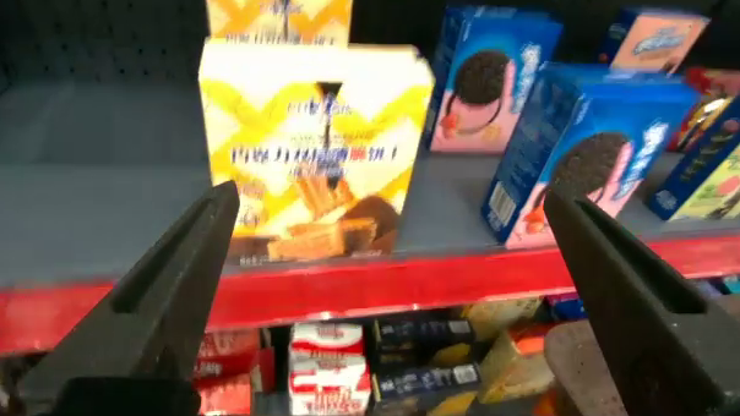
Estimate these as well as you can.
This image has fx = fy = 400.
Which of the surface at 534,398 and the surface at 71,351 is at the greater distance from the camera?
The surface at 534,398.
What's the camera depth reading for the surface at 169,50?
455 millimetres.
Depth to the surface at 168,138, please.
390 millimetres.
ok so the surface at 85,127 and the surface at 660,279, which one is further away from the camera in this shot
The surface at 85,127.
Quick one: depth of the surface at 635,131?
270 millimetres.
